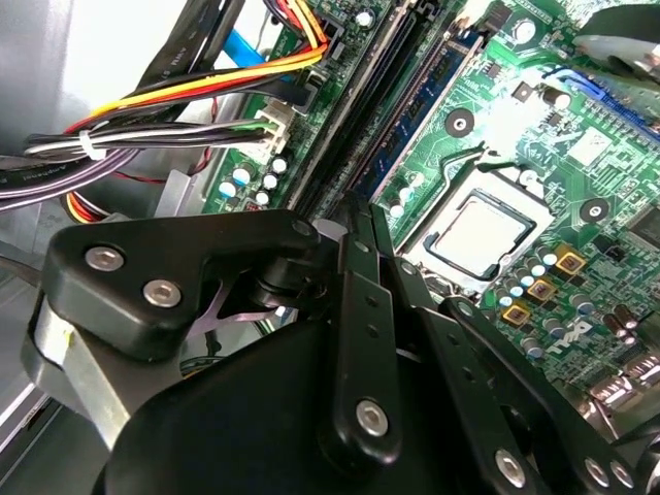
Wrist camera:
Query: What's the z-distance of the surface at 450,174 from the camera?
Result: 17.9cm
Query: What margin of depth does the surface at 42,420 have over the surface at 147,299?
Result: 11.7cm
Query: If I drew a straight line from the surface at 147,299 to the surface at 197,289, how long would it be?
Result: 1.0cm
Query: How far away does the surface at 197,289 sit from the point where this was shot?
Result: 7.9cm
Query: In this photo, does the surface at 97,81 lie less than 10cm from the point the shot was taken from? Answer yes or no.
Result: no
Query: From where this photo was taken, how far away is the surface at 453,202?
Result: 18.2cm
Query: Between the surface at 42,420 and the surface at 83,304, what's the distance?
Result: 16.6cm
Query: What depth does the camera see the surface at 83,304 at?
Result: 7.0cm
